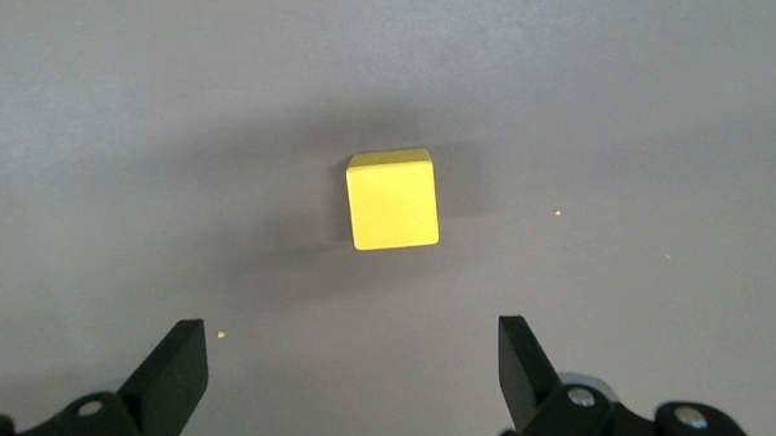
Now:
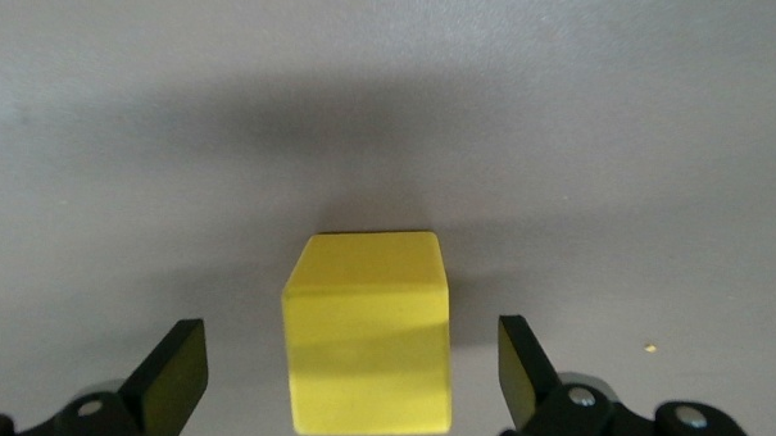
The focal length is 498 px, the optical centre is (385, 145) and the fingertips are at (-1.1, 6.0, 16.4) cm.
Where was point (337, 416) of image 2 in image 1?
[378, 237]
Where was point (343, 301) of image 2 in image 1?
[378, 172]
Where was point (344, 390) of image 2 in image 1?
[381, 222]
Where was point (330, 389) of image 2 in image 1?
[373, 222]
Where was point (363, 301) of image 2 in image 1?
[389, 172]
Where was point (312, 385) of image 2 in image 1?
[363, 221]
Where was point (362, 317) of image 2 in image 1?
[388, 180]
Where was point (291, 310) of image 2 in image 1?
[351, 179]
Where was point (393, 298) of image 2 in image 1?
[404, 168]
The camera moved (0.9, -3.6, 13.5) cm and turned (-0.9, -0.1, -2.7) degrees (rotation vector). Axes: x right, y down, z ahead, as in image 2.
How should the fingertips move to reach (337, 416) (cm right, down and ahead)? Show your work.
Match in image 1: (378, 237)
Lens distortion: small
Corrected for the turn = (378, 237) rotated by (0.9, 0.1, 2.7) degrees = (375, 229)
Parallax in y = 229 − 416 = -187 px
Pixels from centre = 229 − 145 = 84 px
Depth = (focal length × move down − pixels from centre × move ahead) ÷ parallax = (498 × (-3.6) − 84 × 13.5) ÷ (-187) = (-1792.8 − 1134) ÷ (-187) = -2926.8 ÷ (-187) = 15.7 cm
Right of the camera = (x − centre x) × depth ÷ focal length = (337 − 385) × 15.7 ÷ 498 = -1.5 cm
Down from the camera = (y − centre y) × depth ÷ focal length = (416 − 145) × 15.7 ÷ 498 = 8.5 cm
From the fingertips = (right, down, depth) − fingertips = (-1.5, 8.5, 15.7) − (-1.1, 6.0, 16.4) = (-0.4, 2.5, -0.7) cm
Would the fingertips close on that exact spot? no
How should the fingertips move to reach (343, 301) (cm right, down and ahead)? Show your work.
Match in image 1: (378, 172)
Lens distortion: small
Corrected for the turn = (378, 172) rotated by (0.9, 0.1, 2.7) degrees = (378, 164)
Parallax in y = 164 − 301 = -137 px
Pixels from centre = 164 − 145 = 19 px
Depth = (focal length × move down − pixels from centre × move ahead) ÷ parallax = (498 × (-3.6) − 19 × 13.5) ÷ (-137) = (-1792.8 − 256.5) ÷ (-137) = -2049.3 ÷ (-137) = 15.0 cm
Right of the camera = (x − centre x) × depth ÷ focal length = (343 − 385) × 15.0 ÷ 498 = -1.3 cm
Down from the camera = (y − centre y) × depth ÷ focal length = (301 − 145) × 15.0 ÷ 498 = 4.7 cm
From the fingertips = (right, down, depth) − fingertips = (-1.3, 4.7, 15.0) − (-1.1, 6.0, 16.4) = (-0.2, -1.3, -1.4) cm
Would the fingertips close on that exact spot? maybe
